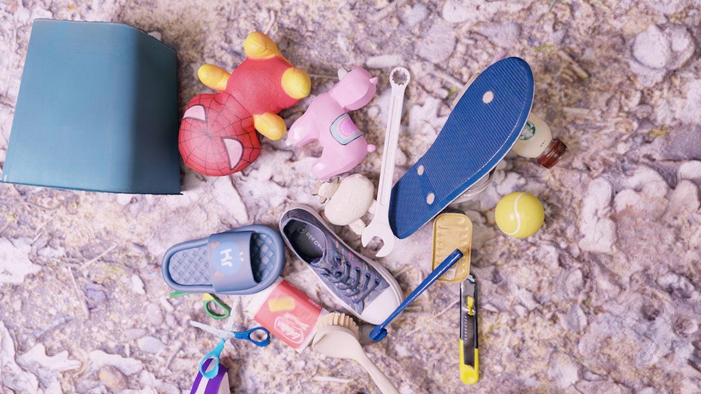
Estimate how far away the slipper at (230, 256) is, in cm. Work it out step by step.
Edge pixels: (163, 277), (284, 251)
True span across the line of sight ≈ 18.7 cm
Span in pixels = √((284 − 163)² + (277 − 251)²) = 124 px
Focal length ≈ 500 px
Depth = focal length × true span ÷ span in pixels = 500 × 18.7 ÷ 124 = 75.4 cm
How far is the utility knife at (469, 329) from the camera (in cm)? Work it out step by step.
Edge pixels: (469, 274), (468, 383)
True span across the line of sight ≈ 16.4 cm
Span in pixels = √((469 − 468)² + (383 − 274)²) = 109 px
Depth = focal length × true span ÷ span in pixels = 500 × 16.4 ÷ 109 = 75.2 cm
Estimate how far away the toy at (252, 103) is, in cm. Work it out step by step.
Edge pixels: (284, 57), (184, 163)
True span across the line of sight ≈ 20.9 cm
Span in pixels = √((284 − 184)² + (163 − 57)²) = 146 px
Depth = focal length × true span ÷ span in pixels = 500 × 20.9 ÷ 146 = 71.6 cm
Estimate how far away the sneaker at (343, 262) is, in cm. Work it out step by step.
Edge pixels: (280, 218), (393, 311)
True span across the line of sight ≈ 21.5 cm
Span in pixels = √((393 − 280)² + (311 − 218)²) = 146 px
Depth = focal length × true span ÷ span in pixels = 500 × 21.5 ÷ 146 = 73.6 cm
